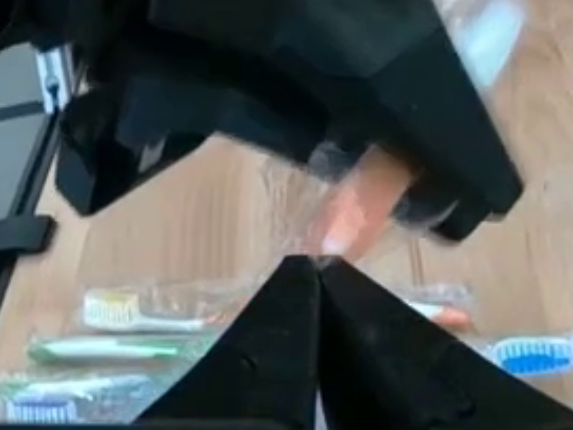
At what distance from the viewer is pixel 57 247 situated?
1.285 feet

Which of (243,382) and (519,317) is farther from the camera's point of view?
(519,317)

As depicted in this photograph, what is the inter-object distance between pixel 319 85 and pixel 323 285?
4.8 centimetres

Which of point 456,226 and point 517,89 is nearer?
point 456,226

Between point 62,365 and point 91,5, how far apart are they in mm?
237

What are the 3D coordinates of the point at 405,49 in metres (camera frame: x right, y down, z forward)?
(0.022, -0.030, 0.125)

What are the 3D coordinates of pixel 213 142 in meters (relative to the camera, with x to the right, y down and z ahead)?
(-0.045, -0.045, 0.414)

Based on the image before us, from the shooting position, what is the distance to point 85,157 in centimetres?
17.8

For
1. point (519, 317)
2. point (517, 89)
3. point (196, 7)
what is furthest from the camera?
point (517, 89)

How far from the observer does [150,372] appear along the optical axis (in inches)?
11.78

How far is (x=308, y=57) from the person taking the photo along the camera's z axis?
4.88 inches

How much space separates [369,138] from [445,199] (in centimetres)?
1.8

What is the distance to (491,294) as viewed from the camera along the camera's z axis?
30.4 centimetres

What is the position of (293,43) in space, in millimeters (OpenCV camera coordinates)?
(1, -32, 124)

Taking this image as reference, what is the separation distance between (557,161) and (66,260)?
26.6cm

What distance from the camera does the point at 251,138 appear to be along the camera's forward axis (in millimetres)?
148

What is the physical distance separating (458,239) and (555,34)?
0.307m

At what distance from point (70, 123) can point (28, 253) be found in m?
0.238

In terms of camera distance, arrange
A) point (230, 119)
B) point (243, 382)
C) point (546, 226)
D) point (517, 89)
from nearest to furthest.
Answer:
point (243, 382) < point (230, 119) < point (546, 226) < point (517, 89)

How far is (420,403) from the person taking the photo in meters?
0.063

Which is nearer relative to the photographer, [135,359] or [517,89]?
[135,359]

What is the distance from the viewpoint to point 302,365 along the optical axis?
70mm

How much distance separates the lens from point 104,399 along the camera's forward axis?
0.289 metres
